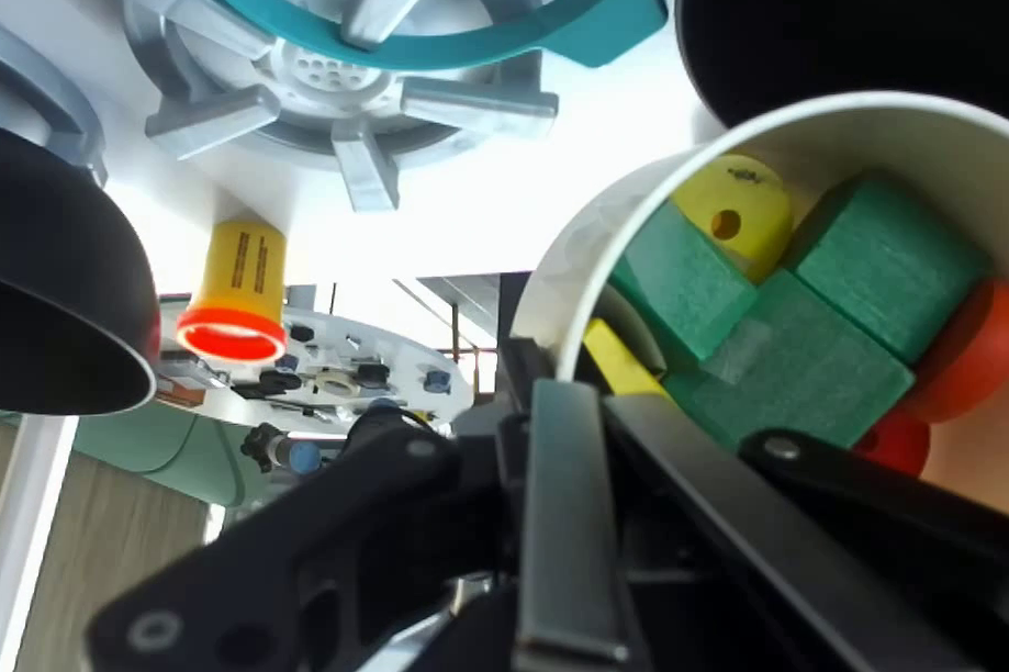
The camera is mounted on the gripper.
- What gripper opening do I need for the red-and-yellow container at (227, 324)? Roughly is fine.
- My estimate is 4 cm.
